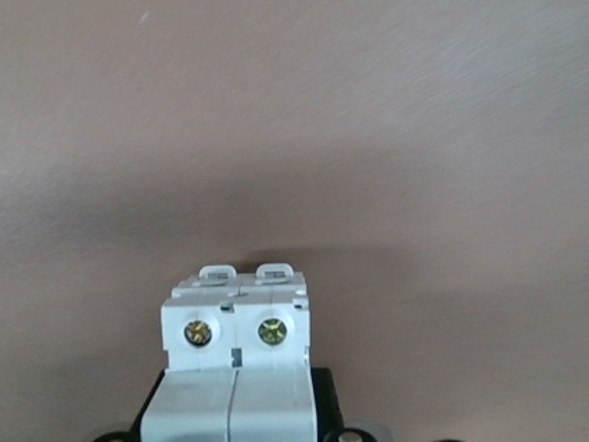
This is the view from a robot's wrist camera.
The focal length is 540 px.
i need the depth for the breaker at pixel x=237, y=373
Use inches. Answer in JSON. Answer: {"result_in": 5.4}
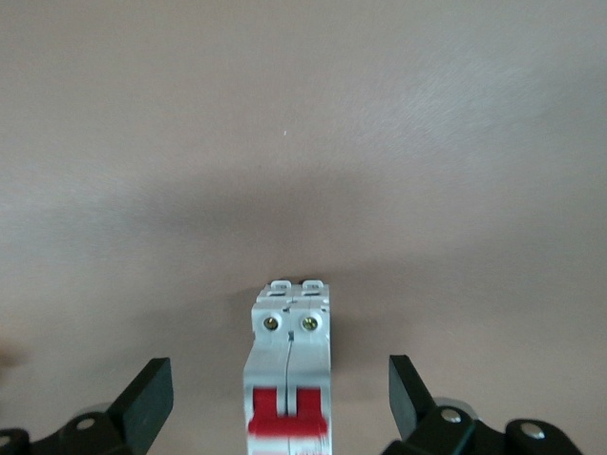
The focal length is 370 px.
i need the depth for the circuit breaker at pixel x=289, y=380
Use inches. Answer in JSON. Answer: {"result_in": 6.1}
